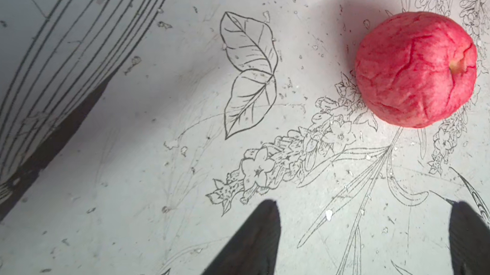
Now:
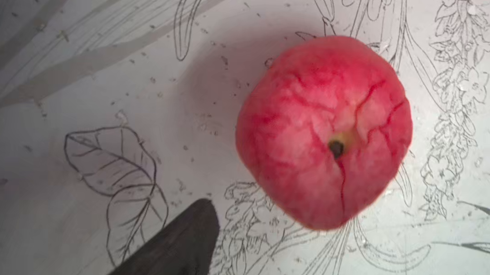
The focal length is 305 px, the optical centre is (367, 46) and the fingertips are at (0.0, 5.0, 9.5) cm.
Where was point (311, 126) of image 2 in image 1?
[446, 48]
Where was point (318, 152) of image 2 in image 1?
[446, 65]
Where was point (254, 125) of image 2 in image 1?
[416, 37]
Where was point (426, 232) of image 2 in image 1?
[428, 182]
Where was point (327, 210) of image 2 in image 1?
[440, 101]
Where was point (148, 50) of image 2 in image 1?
out of view
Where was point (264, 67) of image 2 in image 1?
[362, 24]
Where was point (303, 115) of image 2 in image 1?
[444, 40]
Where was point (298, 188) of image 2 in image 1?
[432, 81]
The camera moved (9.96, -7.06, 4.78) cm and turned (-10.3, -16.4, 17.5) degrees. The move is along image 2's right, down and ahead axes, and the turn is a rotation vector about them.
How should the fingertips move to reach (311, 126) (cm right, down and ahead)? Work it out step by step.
Same point in image 1: (446, 48)
Lens distortion: small
Without the rotation = (446, 48) rotated by (10.3, 16.4, -17.5) degrees = (539, -53)
Parallax in x = 539 - 311 = 228 px
Pixels from centre = 539 - 367 = 172 px
Depth = (focal length × move right - pixels from centre × move ahead) / parallax = (305 × 9.96 - 172 × 4.78) / 228 = (3037.8 - 822.16) / 228 = 2215.64 / 228 = 9.7 cm
Right of the camera ≈ -1.8 cm
Down from the camera ≈ 2.4 cm
Offset = (right, down, depth) - fingertips = (-1.8, 2.4, 9.7) - (0.0, 5.0, 9.5) = (-1.8, -2.6, 0.2) cm
Is that point where the fingertips would close? no
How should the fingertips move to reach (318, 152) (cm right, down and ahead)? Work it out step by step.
Same point in image 1: (446, 65)
Lens distortion: small
Without the rotation = (446, 65) rotated by (10.3, 16.4, -17.5) degrees = (544, -34)
Parallax in x = 544 - 318 = 226 px
Pixels from centre = 544 - 367 = 177 px
Depth = (focal length × move right - pixels from centre × move ahead) / parallax = (305 × 9.96 - 177 × 4.78) / 226 = (3037.8 - 846.06) / 226 = 2191.74 / 226 = 9.7 cm
Right of the camera ≈ -1.6 cm
Down from the camera ≈ 3.2 cm
Offset = (right, down, depth) - fingertips = (-1.6, 3.2, 9.7) - (0.0, 5.0, 9.5) = (-1.6, -1.8, 0.2) cm
Is that point where the fingertips would close? maybe
